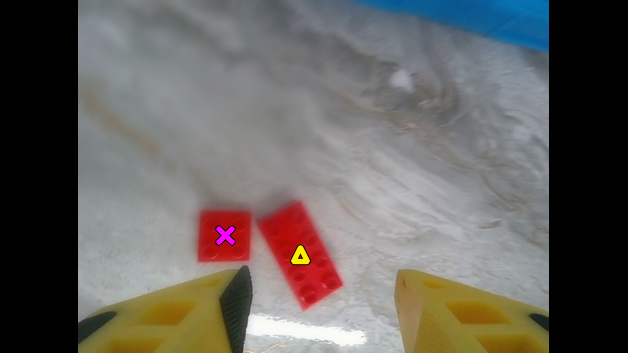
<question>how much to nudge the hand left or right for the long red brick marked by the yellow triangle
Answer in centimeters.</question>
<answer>left by 1.3 cm</answer>
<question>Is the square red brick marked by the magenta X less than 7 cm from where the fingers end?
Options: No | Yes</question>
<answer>No</answer>
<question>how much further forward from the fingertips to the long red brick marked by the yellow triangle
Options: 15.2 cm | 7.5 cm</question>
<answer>7.5 cm</answer>
